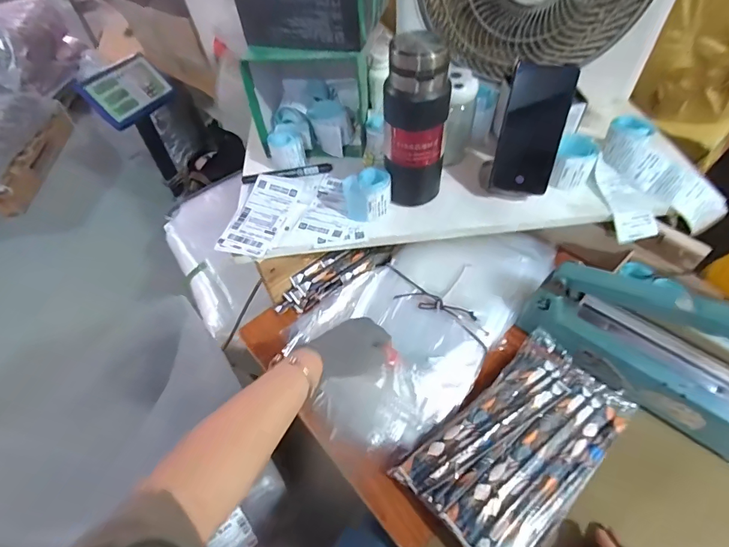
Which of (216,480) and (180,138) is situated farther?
(180,138)

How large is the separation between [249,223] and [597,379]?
52.5 cm

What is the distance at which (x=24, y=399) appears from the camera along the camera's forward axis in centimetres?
153.3

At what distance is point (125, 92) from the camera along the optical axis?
3.959 feet

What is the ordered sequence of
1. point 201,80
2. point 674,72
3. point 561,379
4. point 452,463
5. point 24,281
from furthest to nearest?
point 24,281, point 201,80, point 674,72, point 561,379, point 452,463

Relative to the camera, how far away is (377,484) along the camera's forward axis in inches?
18.90

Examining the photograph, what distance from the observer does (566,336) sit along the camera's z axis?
54.0 centimetres

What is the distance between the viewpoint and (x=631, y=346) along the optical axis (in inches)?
19.50

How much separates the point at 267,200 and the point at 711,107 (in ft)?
2.645

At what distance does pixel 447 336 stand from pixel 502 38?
465 millimetres

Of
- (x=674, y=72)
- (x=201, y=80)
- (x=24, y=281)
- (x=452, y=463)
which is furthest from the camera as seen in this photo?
(x=24, y=281)

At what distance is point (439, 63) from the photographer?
445 millimetres

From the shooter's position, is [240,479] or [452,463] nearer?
[240,479]

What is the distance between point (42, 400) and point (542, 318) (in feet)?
6.100

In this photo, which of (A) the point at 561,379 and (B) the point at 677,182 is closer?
(A) the point at 561,379

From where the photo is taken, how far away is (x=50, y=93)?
1.773 m

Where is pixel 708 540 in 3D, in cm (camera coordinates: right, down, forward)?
(69.3, 53.8, 81.0)

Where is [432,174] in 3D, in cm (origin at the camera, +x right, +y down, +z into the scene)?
(9.7, -14.1, 57.3)

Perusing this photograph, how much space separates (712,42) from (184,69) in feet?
4.663

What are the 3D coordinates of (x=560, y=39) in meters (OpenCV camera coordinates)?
(0.293, -0.349, 0.600)

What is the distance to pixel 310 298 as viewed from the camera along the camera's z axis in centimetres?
63.1

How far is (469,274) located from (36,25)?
2101 millimetres

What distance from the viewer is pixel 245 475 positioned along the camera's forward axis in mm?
348
